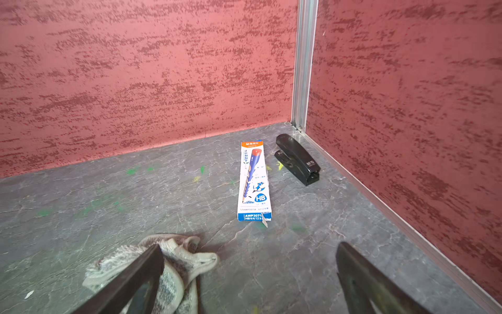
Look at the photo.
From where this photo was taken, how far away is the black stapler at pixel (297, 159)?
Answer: Approx. 12.6 inches
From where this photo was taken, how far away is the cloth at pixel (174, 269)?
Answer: Approx. 7.1 inches
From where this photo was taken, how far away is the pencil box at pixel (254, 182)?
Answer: Approx. 12.0 inches
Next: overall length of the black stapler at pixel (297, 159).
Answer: Approx. 4.2 inches
